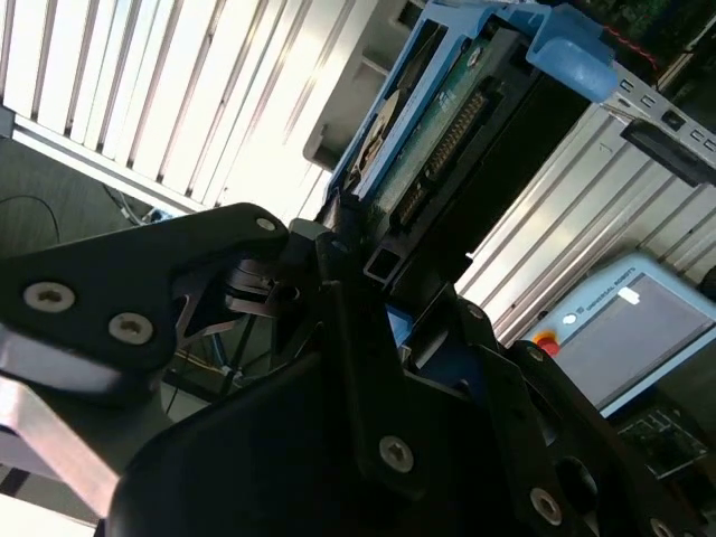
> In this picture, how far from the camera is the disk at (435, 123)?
about 12.3cm
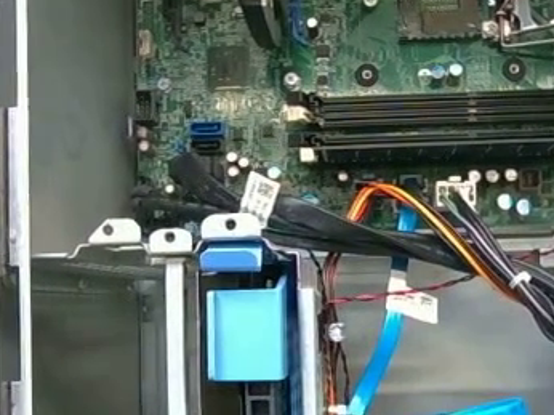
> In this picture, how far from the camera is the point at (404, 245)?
about 25.9cm
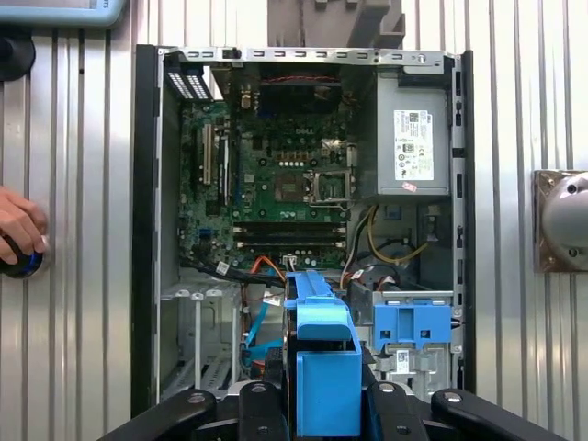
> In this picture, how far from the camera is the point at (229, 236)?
about 52.9cm
